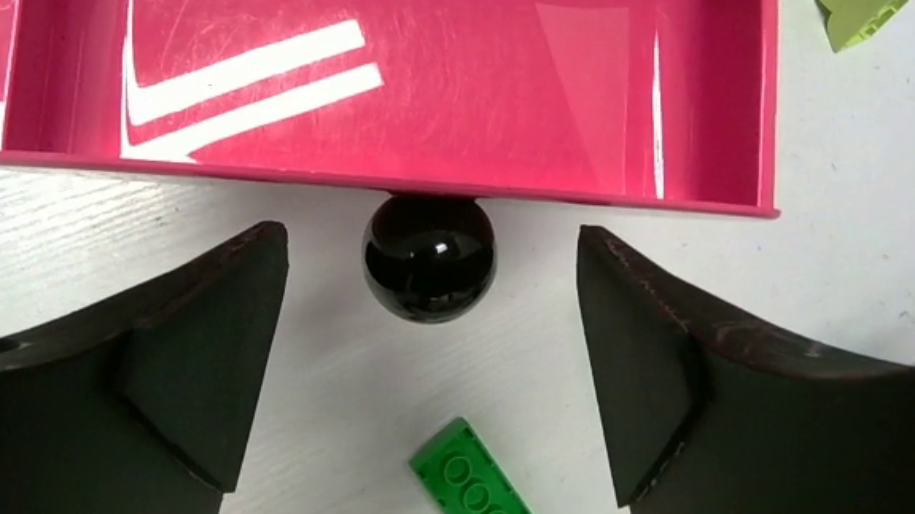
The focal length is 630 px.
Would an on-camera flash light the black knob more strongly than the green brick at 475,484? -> yes
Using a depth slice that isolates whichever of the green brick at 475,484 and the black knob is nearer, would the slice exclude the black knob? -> no
